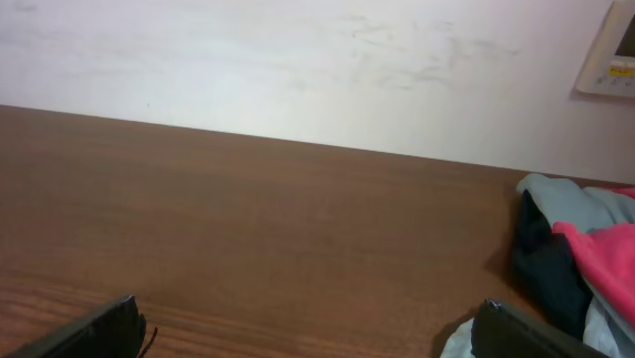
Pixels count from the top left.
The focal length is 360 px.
Please tell me the depth of the white wall panel @ 626,51 as seen from the camera.
That's 514mm.

Looking at this photo, what's the depth of point 422,289?
343mm, roughly.

How far is point 424,75 located from the white wall panel @ 626,51?
Just about 271mm.

Find the distance between point 424,75 and the camera.
Roughly 564mm.

